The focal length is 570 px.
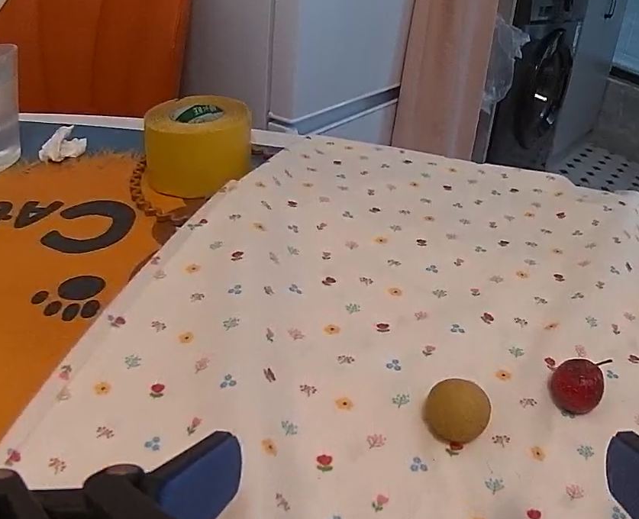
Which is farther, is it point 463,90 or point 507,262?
point 463,90

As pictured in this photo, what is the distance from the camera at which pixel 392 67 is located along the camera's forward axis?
108.7 cm

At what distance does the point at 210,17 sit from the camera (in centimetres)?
91.2

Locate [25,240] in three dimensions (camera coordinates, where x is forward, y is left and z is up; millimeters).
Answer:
(346, 199, 16)

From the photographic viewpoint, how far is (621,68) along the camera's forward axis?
2383mm

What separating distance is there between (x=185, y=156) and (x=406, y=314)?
190 mm

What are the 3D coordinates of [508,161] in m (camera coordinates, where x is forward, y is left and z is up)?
(1.731, -0.592, 0.321)

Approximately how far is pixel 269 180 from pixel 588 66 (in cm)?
215.1

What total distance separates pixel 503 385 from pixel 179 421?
5.77 inches

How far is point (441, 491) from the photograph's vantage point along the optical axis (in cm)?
20.3

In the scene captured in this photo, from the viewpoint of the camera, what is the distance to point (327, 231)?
14.00 inches

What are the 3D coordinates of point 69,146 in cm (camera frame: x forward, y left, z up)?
(44.7, 21.6, 9.7)

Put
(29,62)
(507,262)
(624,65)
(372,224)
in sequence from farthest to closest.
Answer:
1. (624,65)
2. (29,62)
3. (372,224)
4. (507,262)

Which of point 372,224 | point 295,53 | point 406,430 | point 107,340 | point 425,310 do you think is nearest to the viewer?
point 406,430

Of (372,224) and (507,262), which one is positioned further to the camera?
(372,224)

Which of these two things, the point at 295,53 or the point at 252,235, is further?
the point at 295,53

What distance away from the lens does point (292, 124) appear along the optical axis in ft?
3.03

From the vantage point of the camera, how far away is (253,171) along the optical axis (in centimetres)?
38.2

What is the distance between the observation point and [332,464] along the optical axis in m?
0.21

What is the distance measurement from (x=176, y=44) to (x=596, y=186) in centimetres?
188.8

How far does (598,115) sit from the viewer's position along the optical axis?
247.5 cm

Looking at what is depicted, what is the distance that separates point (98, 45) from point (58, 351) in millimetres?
821

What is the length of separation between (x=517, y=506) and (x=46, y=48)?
107.6 centimetres
